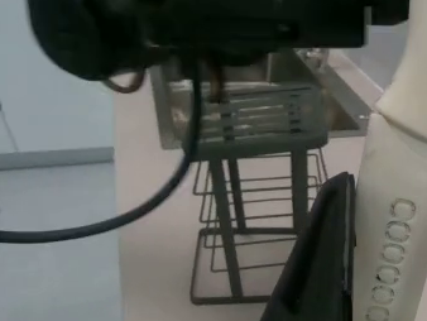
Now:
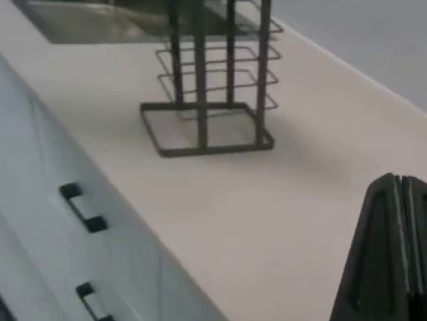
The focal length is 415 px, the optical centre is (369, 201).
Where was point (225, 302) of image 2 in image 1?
out of view
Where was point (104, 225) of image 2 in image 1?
out of view
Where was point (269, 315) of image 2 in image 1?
out of view
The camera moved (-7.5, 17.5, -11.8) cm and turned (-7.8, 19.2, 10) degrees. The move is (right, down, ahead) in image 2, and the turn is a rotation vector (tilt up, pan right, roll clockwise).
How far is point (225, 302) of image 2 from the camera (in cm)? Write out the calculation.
Match in image 1: out of view, so can't triangulate
Estimated depth ≈ 35.1 cm
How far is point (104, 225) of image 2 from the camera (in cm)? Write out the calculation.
Match in image 1: out of view, so can't triangulate
Estimated depth ≈ 55.6 cm
